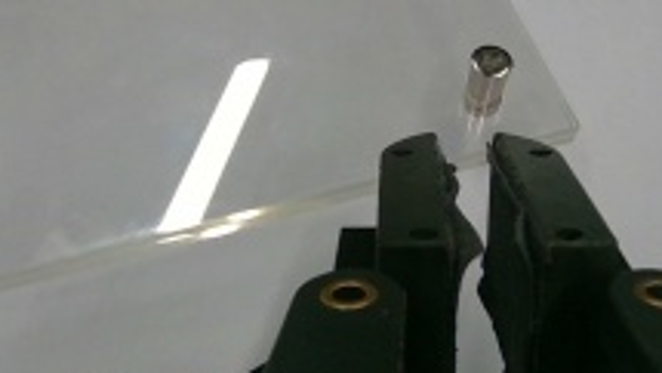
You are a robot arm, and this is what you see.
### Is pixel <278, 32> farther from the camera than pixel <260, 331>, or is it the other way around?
Pixel <278, 32>.

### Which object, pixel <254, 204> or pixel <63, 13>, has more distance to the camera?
Pixel <63, 13>.

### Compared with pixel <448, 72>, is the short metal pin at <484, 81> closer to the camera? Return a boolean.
True

